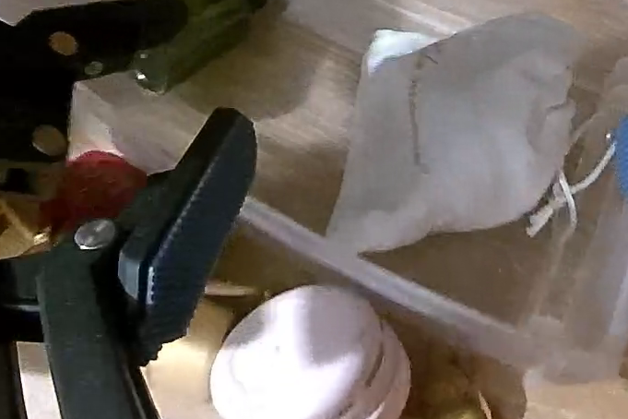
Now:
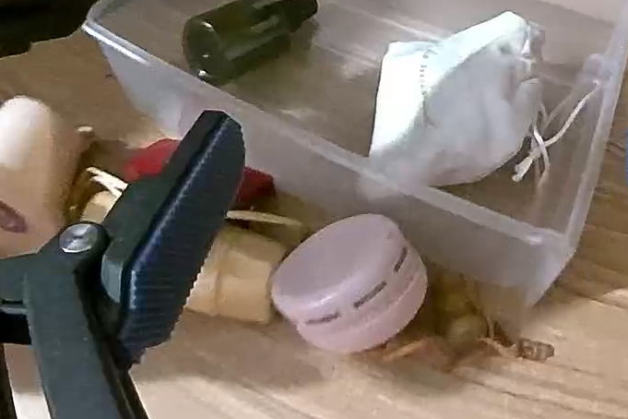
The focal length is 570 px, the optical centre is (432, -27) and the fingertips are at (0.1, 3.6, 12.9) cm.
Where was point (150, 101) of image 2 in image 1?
[77, 104]
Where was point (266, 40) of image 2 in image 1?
[220, 28]
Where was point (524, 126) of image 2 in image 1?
[547, 170]
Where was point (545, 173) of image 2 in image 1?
[569, 229]
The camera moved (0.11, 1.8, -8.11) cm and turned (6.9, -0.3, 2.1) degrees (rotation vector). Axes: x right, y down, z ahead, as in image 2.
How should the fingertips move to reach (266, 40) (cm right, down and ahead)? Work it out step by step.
Same point in image 1: (220, 28)
Lens distortion: small
With the camera's turn undone = (220, 28) rotated by (-6.9, 0.3, -2.1) degrees = (223, 106)
Parallax in y = 106 - 40 = 66 px
Pixels from centre = 106 - (-27) = 133 px
Depth = (focal length × move down - pixels from centre × move ahead) / parallax = (570 × 1.8 - 133 × (-8.11)) / 66 = (1026 - (-1078.63)) / 66 = 2104.63 / 66 = 31.9 cm
Right of the camera ≈ -9.7 cm
Down from the camera ≈ 3.9 cm
Offset = (right, down, depth) - fingertips = (-9.7, 3.9, 31.9) - (0.1, 3.6, 12.9) = (-9.8, 0.3, 19.0) cm
Between the fingers? no
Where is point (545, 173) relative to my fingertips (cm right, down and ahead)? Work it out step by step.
Same point in image 1: (569, 229)
Lens distortion: large, but it mostly cancels out here
With the camera's turn undone = (569, 229) rotated by (-6.9, 0.3, -2.1) degrees = (592, 311)
Parallax in y = 311 - 173 = 138 px
Pixels from centre = 311 - (-27) = 338 px
Depth = (focal length × move down - pixels from centre × move ahead) / parallax = (570 × 1.8 - 338 × (-8.11)) / 138 = (1026 - (-2741.18)) / 138 = 3767.18 / 138 = 27.3 cm
Right of the camera ≈ 5.7 cm
Down from the camera ≈ 10.1 cm
Offset = (right, down, depth) - fingertips = (5.7, 10.1, 27.3) - (0.1, 3.6, 12.9) = (5.6, 6.5, 14.4) cm
Between the fingers? no
